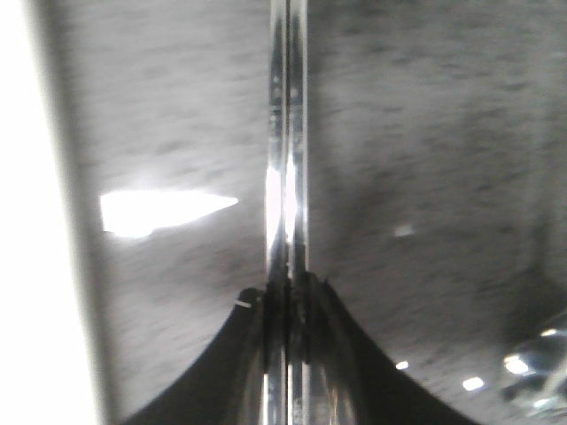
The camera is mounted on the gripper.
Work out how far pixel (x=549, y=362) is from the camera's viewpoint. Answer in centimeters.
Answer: 12.8cm, roughly.
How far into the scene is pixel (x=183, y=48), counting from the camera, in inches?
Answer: The depth is 5.0in.
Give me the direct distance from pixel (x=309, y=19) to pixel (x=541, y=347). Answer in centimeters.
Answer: Around 11.7cm.
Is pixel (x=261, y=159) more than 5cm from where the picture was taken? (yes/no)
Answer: Yes.
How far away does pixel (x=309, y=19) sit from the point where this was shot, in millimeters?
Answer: Pixel (x=309, y=19) sits about 127mm away.
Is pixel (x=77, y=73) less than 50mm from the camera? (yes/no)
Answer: No.
